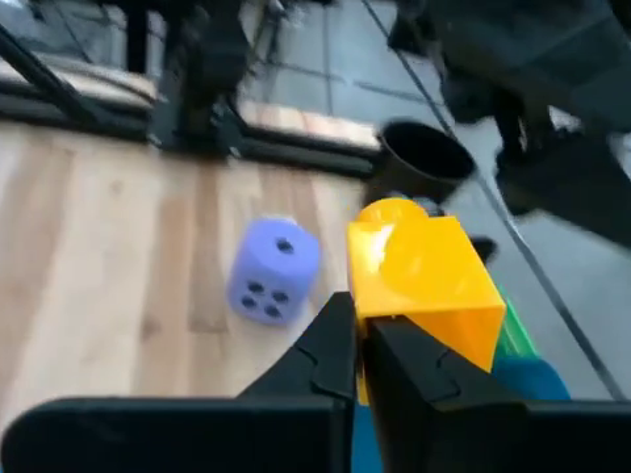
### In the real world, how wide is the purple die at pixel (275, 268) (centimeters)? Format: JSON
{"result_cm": 7.5}

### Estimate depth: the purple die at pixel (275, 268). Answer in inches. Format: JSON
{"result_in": 15.6}

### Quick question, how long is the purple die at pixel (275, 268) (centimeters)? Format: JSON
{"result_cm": 10.6}

